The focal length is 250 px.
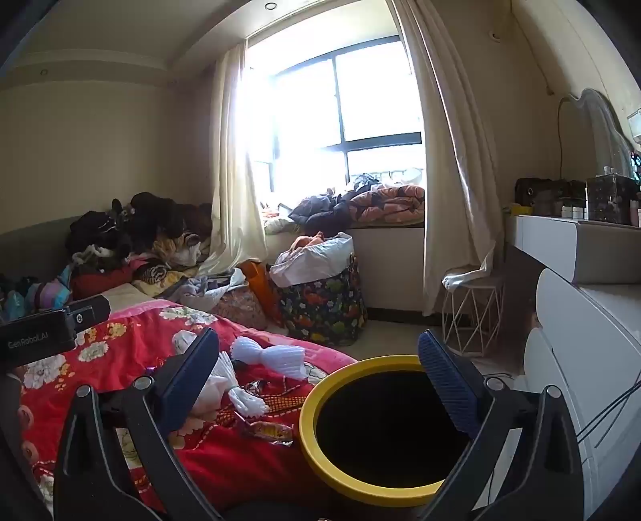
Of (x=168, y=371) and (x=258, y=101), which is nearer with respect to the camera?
(x=168, y=371)

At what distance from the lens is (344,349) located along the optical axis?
4.450 feet

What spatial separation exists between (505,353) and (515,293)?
1.121 feet

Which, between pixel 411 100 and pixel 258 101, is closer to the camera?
pixel 411 100

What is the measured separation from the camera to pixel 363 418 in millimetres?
376

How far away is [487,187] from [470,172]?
12.4 cm

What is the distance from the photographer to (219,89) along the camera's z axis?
1.722m

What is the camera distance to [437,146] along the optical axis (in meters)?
1.089

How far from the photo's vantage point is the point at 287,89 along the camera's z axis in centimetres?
244.5

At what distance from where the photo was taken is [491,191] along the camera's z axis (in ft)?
3.228

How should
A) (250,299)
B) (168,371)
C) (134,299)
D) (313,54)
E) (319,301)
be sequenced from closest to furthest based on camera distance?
(168,371), (134,299), (319,301), (250,299), (313,54)

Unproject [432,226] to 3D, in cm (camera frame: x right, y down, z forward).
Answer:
(59.7, -19.2, 119.7)

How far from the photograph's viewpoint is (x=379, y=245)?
5.057ft

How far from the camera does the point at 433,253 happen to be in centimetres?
122.1

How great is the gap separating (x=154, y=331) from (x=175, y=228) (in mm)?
1338

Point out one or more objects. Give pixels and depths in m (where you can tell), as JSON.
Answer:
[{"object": "foam netting", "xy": [269, 357], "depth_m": 0.384}, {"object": "white dresser", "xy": [581, 261]}, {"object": "white wire stool", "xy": [473, 317]}, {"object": "yellow-rimmed bin", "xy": [313, 437], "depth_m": 0.238}]

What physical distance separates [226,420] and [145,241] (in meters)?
1.740

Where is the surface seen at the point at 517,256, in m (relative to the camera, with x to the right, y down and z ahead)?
(1.087, -0.036, 1.025)
